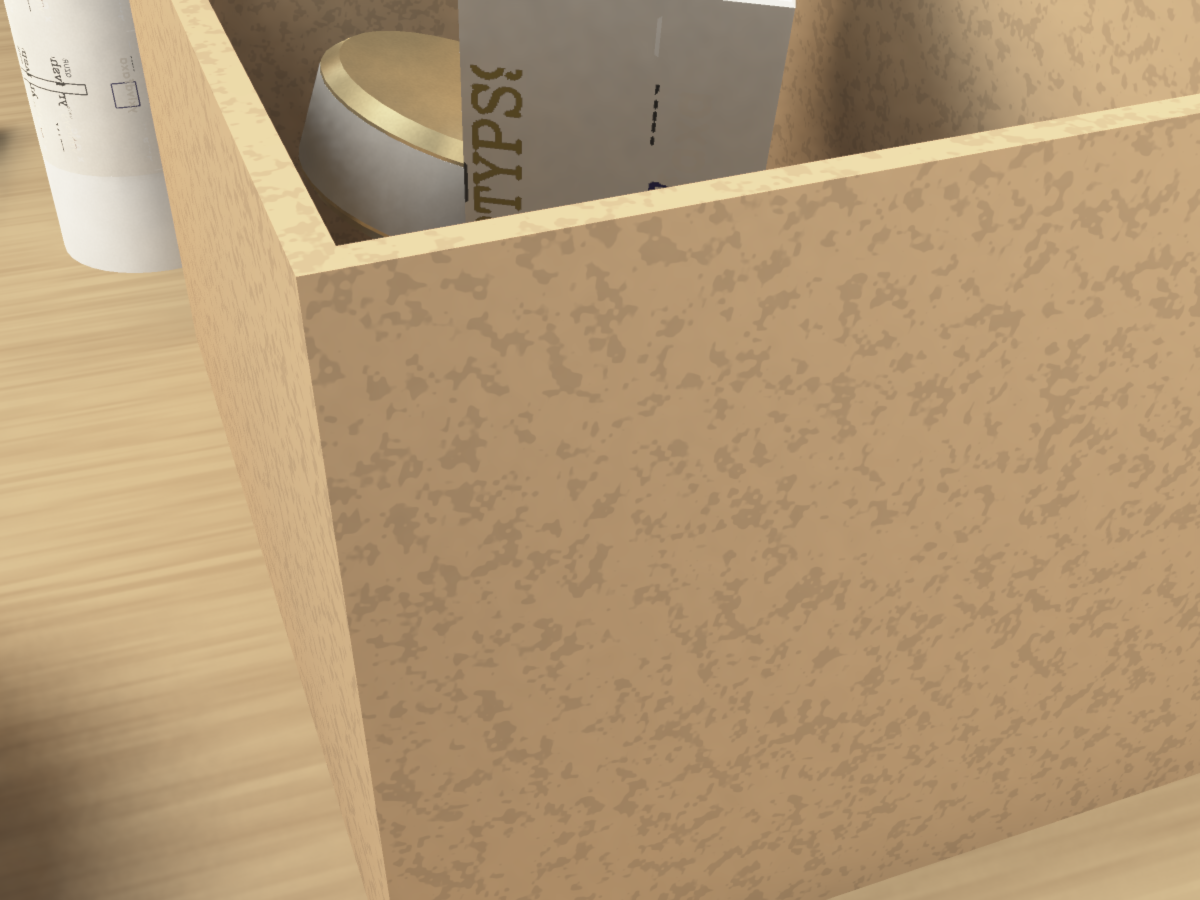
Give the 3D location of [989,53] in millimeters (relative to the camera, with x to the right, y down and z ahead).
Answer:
(97, -99, 363)

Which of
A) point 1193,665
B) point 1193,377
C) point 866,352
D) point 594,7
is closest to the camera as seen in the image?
point 866,352

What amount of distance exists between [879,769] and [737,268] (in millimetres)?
127

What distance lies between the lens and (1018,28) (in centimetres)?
35.0

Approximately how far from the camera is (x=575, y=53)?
302mm

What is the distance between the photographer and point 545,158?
12.81 inches

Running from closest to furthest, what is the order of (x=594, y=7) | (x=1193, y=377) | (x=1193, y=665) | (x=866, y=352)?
(x=866, y=352) < (x=1193, y=377) < (x=594, y=7) < (x=1193, y=665)

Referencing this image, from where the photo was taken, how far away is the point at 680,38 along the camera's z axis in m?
0.296

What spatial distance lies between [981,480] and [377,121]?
0.614 feet

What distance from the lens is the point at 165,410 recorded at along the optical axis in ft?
1.580

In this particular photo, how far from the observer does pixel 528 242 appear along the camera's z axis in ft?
0.665

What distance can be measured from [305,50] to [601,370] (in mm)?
297

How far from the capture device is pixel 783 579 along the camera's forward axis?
0.844ft

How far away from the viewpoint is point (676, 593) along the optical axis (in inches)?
9.82

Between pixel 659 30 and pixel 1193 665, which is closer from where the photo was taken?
pixel 659 30

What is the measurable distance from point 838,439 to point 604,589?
1.83 inches

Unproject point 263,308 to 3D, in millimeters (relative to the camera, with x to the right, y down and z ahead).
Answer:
(-57, -24, 247)

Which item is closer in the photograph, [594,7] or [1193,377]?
[1193,377]

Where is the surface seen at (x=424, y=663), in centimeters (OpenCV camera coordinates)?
(-2.9, 3.5, 23.7)

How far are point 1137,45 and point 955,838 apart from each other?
0.579 ft

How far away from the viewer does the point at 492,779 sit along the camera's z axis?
10.14 inches

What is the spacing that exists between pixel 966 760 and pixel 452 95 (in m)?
0.217

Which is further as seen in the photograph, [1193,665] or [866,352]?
[1193,665]
